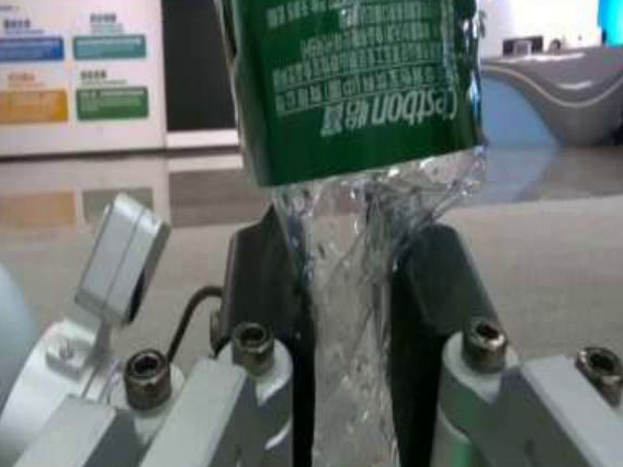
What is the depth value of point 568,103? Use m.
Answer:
Approximately 5.301 m.
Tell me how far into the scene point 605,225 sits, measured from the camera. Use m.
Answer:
2.648 m, roughly.
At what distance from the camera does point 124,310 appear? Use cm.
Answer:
It's 21.8 cm away.
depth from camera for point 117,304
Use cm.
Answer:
Approximately 21.7 cm.
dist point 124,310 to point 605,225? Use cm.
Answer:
The distance is about 286.2 cm.
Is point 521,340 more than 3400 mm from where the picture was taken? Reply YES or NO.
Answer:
NO
